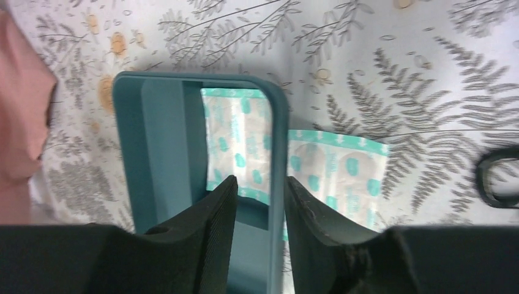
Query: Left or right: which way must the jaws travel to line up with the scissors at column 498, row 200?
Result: right
